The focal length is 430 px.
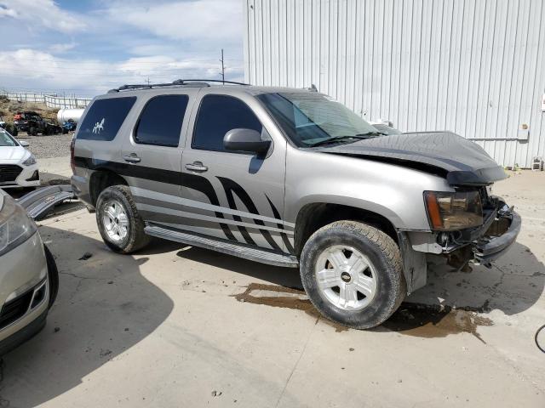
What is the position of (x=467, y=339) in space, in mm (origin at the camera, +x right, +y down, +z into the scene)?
(1447, 1005, 3174)

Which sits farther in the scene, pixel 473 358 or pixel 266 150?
pixel 266 150

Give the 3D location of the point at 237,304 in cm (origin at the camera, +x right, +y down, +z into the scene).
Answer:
(-32, 90, 382)

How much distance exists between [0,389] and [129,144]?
2720mm

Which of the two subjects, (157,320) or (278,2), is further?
(278,2)

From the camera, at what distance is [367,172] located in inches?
121

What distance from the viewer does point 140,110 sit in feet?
15.6

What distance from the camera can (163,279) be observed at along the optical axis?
14.5 feet

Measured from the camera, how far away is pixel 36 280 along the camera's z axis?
283 centimetres

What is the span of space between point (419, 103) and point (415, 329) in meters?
9.59

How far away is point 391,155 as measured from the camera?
9.89 feet

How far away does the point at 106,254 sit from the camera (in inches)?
205

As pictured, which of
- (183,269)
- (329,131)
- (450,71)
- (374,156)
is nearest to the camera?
(374,156)

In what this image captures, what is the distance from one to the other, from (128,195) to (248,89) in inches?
74.5

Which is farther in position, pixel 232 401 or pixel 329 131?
pixel 329 131

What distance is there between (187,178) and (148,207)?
2.64 feet

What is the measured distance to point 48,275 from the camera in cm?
313

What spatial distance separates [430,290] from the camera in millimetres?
4008

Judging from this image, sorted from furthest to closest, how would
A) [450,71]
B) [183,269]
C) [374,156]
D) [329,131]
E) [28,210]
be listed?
[450,71] → [28,210] → [183,269] → [329,131] → [374,156]

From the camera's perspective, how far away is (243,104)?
12.7 feet

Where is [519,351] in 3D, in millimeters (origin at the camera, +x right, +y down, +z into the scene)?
(1735, 1036, 3008)

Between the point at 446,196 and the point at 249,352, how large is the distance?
68.7 inches

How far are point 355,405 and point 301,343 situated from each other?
73cm
